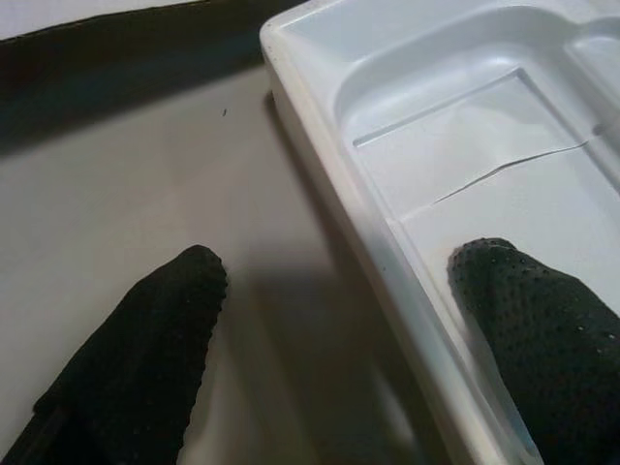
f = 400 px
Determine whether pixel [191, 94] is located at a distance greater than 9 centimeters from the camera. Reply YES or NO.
YES
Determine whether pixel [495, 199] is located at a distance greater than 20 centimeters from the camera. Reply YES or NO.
NO
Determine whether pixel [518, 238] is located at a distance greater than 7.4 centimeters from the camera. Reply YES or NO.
YES
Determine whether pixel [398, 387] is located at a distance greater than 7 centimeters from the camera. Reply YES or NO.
YES
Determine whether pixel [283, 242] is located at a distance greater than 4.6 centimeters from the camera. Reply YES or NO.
YES
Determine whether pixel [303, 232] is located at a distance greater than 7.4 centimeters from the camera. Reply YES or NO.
YES
